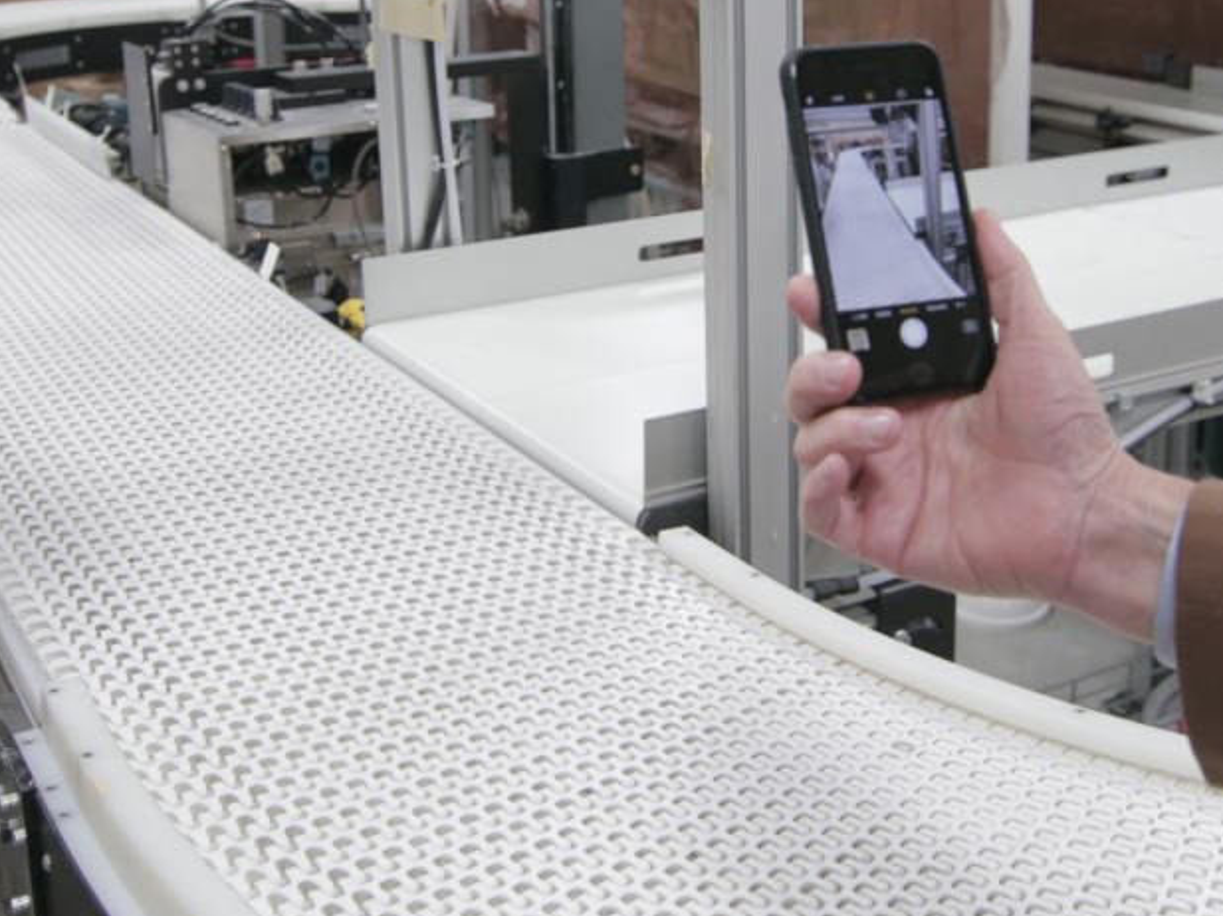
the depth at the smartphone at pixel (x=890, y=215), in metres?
About 0.942 metres
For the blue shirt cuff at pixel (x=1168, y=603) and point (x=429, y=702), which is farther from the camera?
Point (x=429, y=702)
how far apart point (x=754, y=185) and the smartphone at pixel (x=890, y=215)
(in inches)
About 7.0 inches
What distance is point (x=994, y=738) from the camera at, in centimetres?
About 96.9 centimetres
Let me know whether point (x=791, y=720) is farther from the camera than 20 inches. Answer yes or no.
Yes
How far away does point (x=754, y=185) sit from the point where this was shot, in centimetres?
About 111.2 centimetres
